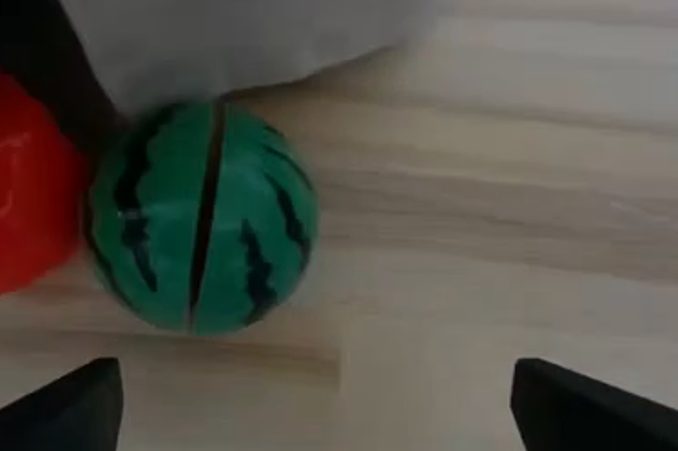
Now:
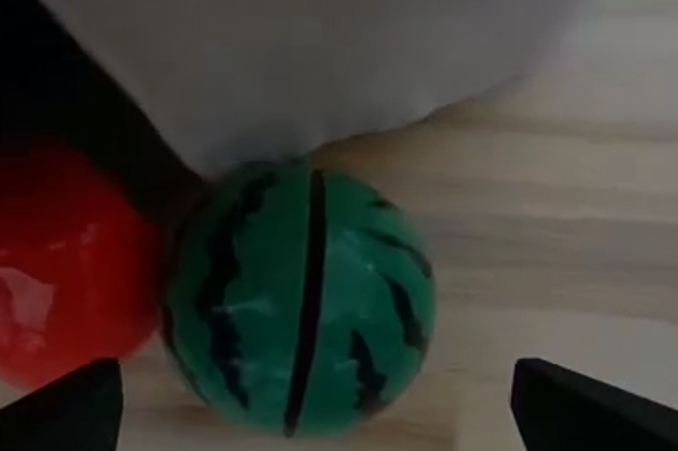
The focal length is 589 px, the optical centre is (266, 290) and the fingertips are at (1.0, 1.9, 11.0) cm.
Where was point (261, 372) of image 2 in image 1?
[167, 263]
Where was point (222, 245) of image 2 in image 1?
[137, 149]
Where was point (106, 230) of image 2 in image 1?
[37, 147]
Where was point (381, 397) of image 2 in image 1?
[269, 286]
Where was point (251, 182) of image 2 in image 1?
[163, 107]
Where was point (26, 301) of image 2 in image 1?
out of view
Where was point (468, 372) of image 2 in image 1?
[352, 303]
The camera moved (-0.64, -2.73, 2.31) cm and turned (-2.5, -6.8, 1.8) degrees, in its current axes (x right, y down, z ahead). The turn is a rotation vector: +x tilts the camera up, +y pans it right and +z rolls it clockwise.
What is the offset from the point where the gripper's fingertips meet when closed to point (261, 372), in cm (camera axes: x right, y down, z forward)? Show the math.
Match in image 1: (167, 263)
Lens distortion: small
Corrected for the turn = (167, 263) rotated by (2.5, 6.8, -1.8) degrees = (236, 240)
Shift in y = 240 − 372 = -132 px
Pixels from centre = 240 − 290 = -50 px
Depth = (focal length × move down − pixels from centre × move ahead) / shift = (589 × (-2.73) − (-50) × 2.31) / (-132) = (-1607.97 − (-115.5)) / (-132) = -1492.47 / (-132) = 11.3 cm
Right of the camera = (x − centre x) × depth / focal length = (261 − 266) × 11.3 / 589 = -0.1 cm
Down from the camera = (y − centre y) × depth / focal length = (372 − 290) × 11.3 / 589 = 1.6 cm
From the fingertips = (right, down, depth) − fingertips = (-0.1, 1.6, 11.3) − (1.0, 1.9, 11.0) = (-1.1, -0.3, 0.3) cm
Between the fingers? yes
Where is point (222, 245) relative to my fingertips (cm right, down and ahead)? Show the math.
Match in image 1: (137, 149)
Lens distortion: small
Corrected for the turn = (137, 149) rotated by (2.5, 6.8, -1.8) degrees = (203, 128)
Shift in y = 128 − 245 = -117 px
Pixels from centre = 128 − 290 = -162 px
Depth = (focal length × move down − pixels from centre × move ahead) / shift = (589 × (-2.73) − (-162) × 2.31) / (-117) = (-1607.97 − (-374.22)) / (-117) = -1233.75 / (-117) = 10.5 cm
Right of the camera = (x − centre x) × depth / focal length = (222 − 266) × 10.5 / 589 = -0.8 cm
Down from the camera = (y − centre y) × depth / focal length = (245 − 290) × 10.5 / 589 = -0.8 cm
From the fingertips = (right, down, depth) − fingertips = (-0.8, -0.8, 10.5) − (1.0, 1.9, 11.0) = (-1.8, -2.7, -0.5) cm
Between the fingers? no
